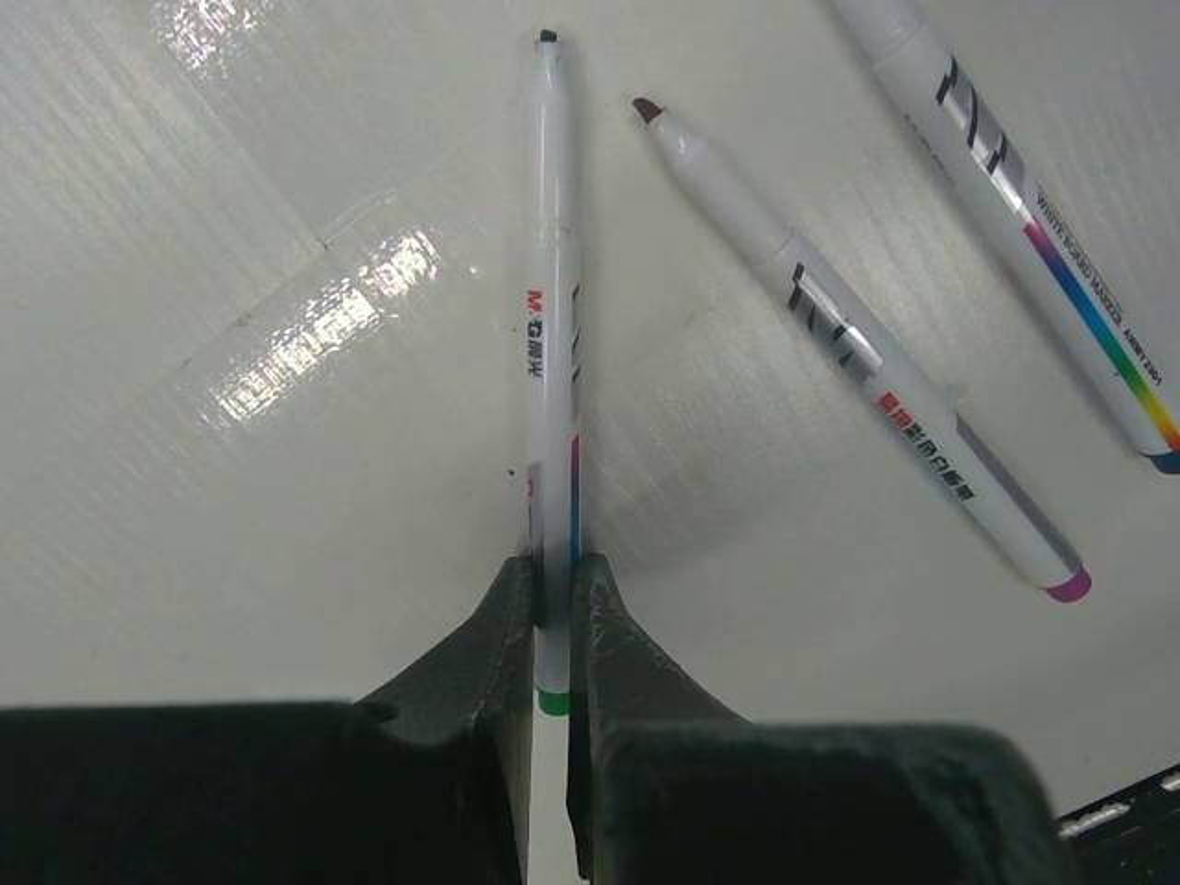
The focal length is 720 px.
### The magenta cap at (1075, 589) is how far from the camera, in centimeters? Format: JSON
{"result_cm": 15.2}

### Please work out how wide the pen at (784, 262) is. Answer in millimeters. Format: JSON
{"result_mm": 10}

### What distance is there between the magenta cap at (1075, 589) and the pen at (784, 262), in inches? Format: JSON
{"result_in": 3.8}

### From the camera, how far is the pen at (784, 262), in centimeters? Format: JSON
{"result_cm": 12.6}

